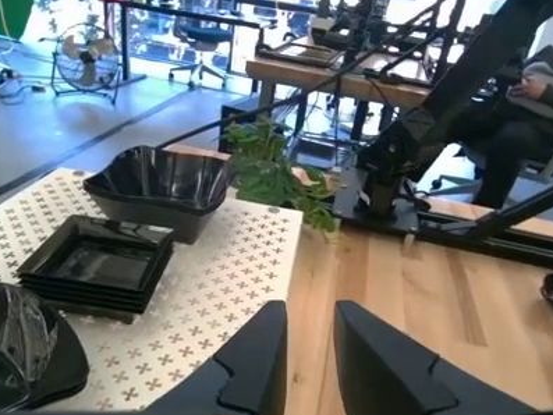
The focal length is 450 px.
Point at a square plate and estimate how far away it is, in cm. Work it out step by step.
Position in the image: (99, 254)
Endpoints: (40, 246), (156, 262)
Apparent size = √((156 − 40)² + (262 − 246)²) = 117 px
Real size ≈ 6.2 cm
Distance = focal length × real size ÷ apparent size = 450 × 6.2 ÷ 117 = 23.8 cm
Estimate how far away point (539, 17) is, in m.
0.46
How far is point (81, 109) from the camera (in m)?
3.62
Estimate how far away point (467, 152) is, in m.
2.64
